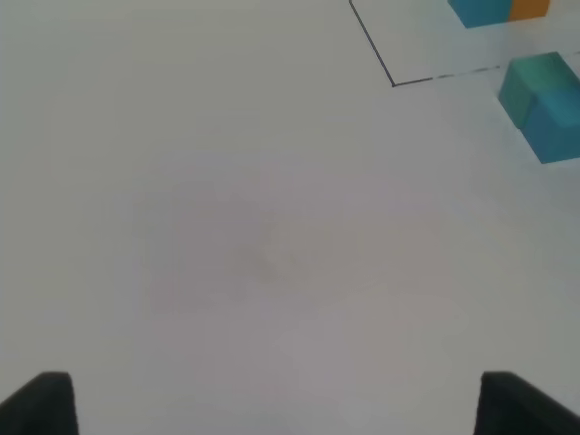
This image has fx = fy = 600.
The lateral move that lines the hand up with the teal-green cube at (538, 74) is 212 millimetres to the right.
In the camera picture, the vertical way to aim at the teal-green cube at (538, 74) is up.
